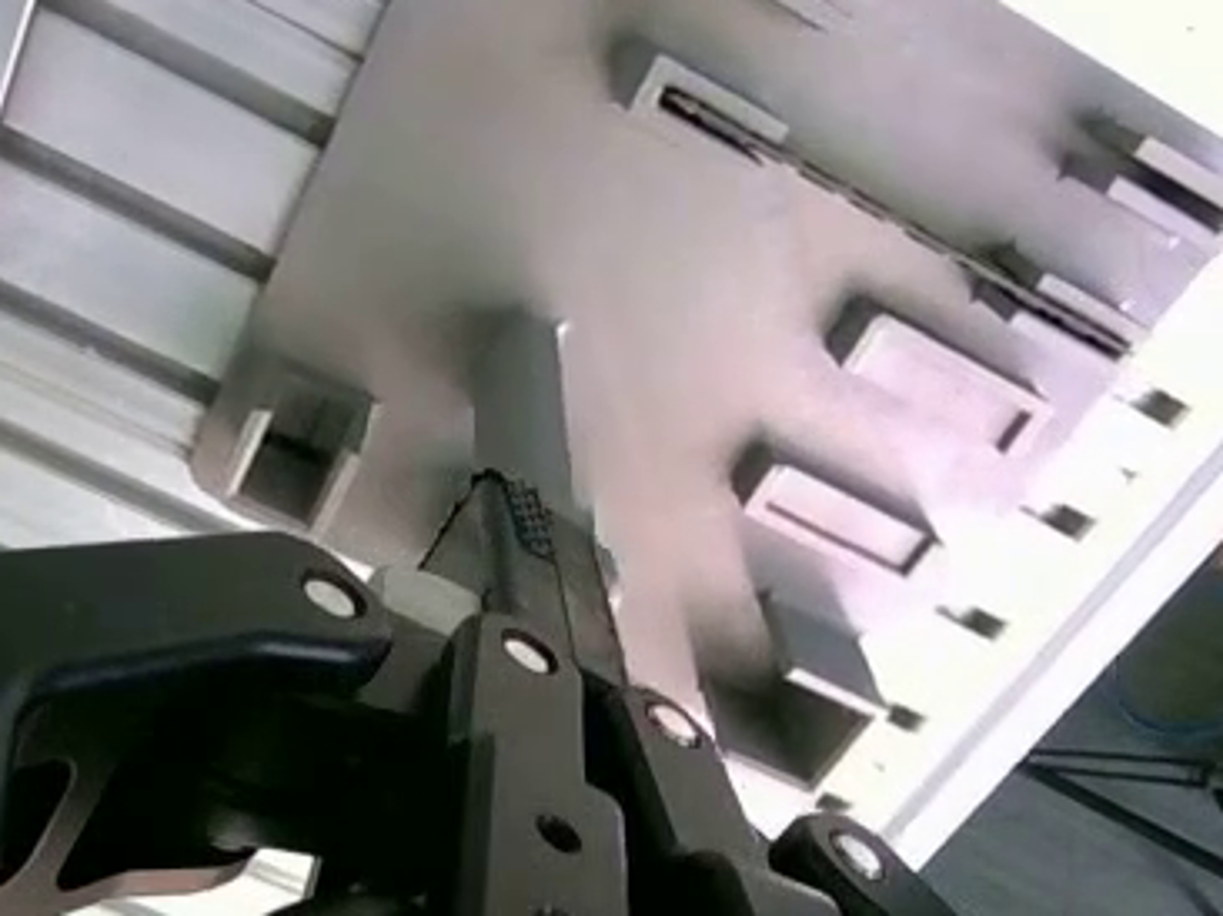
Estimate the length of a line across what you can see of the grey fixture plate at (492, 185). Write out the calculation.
True span ≈ 21.6 cm
Edge pixels: (359, 87), (1028, 492)
Apparent span = √((1028 - 359)² + (492 - 87)²) = 782 px
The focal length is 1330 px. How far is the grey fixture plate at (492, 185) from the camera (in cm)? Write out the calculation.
Depth = focal length × true span / apparent span = 1330 × 21.6 / 782 = 36.7 cm
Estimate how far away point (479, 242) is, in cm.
34.6
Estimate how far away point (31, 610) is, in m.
0.097
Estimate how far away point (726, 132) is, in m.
0.308
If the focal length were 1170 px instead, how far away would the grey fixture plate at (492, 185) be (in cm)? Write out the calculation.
Depth = focal length × true span / apparent span = 1170 × 21.6 / 782 = 32.3 cm
